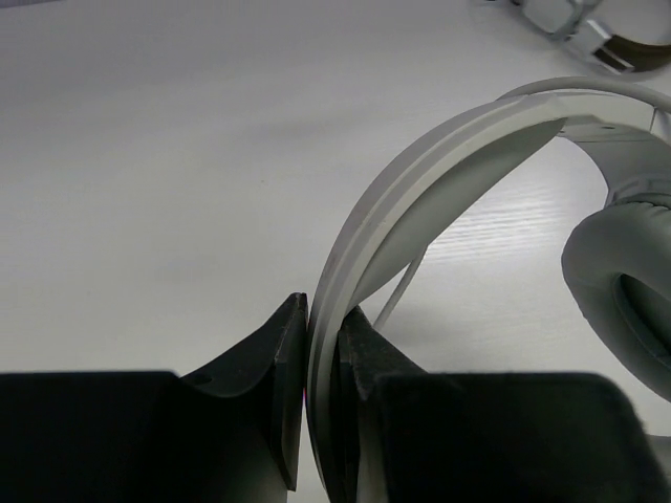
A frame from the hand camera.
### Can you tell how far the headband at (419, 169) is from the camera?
approx. 11.3 cm

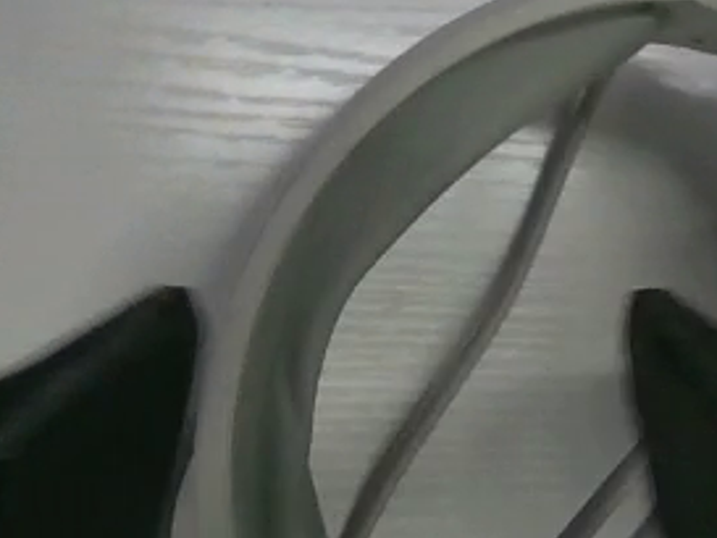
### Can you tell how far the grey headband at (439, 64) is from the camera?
approx. 16.6 cm

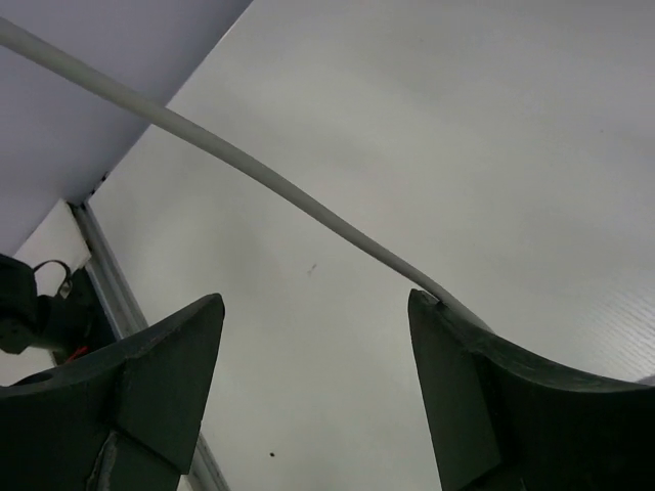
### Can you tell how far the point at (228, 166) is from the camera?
approx. 50.9 cm

